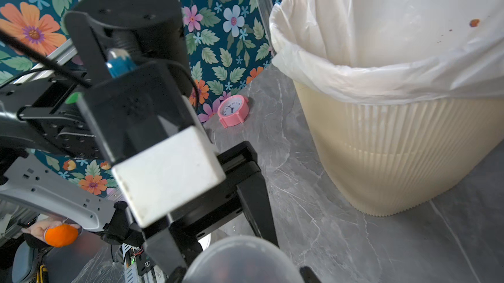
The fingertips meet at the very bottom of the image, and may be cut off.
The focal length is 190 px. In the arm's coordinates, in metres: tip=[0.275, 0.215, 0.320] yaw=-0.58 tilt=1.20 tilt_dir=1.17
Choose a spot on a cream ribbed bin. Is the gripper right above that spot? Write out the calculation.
Cream ribbed bin: at (397, 153)
Spot straight below the gripper: (238, 278)
Offset right in the image ≈ 0.134 m
Offset up in the image ≈ 0.117 m
Image right, in the arm's axes = (cos(yaw), sin(yaw)) = (cos(-0.58), sin(-0.58)) = (0.836, -0.548)
Image up, in the arm's axes = (-sin(yaw), cos(yaw)) = (0.548, 0.836)
Move = offset right * image right + offset up * image up = 0.134 * (0.836, -0.548) + 0.117 * (0.548, 0.836) = (0.176, 0.024) m
New position = tip + move = (0.275, 0.215) + (0.176, 0.024) = (0.451, 0.239) m
Distance to move = sqrt(0.176^2 + 0.024^2) = 0.178 m
Lined up (within 0.02 m)? 0.178 >= 0.02, so no
